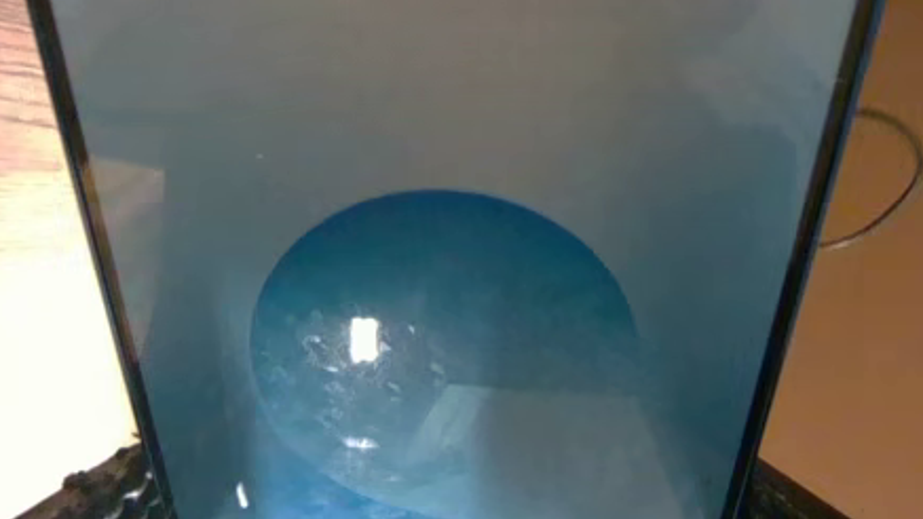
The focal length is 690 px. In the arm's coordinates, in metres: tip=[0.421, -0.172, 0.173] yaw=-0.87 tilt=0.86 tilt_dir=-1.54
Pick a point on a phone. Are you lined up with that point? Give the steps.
Phone: at (455, 100)
Spot straight below the gripper: (452, 488)
Error right in the picture ≈ 0.014 m
Error up in the picture ≈ 0.051 m
Picture right, in the arm's axes = (cos(yaw), sin(yaw)) = (cos(-0.87), sin(-0.87)) = (0.645, -0.764)
Picture up, in the arm's axes = (-sin(yaw), cos(yaw)) = (0.764, 0.645)
Move = error right × picture right + error up × picture up = 0.014 × (0.645, -0.764) + 0.051 × (0.764, 0.645) = (0.048, 0.022) m
New position = tip + move = (0.421, -0.172) + (0.048, 0.022) = (0.469, -0.150) m
Distance to move = √(0.048² + 0.022²) = 0.053 m
Lined up (within 0.02 m)? 0.053 ≥ 0.02, so no
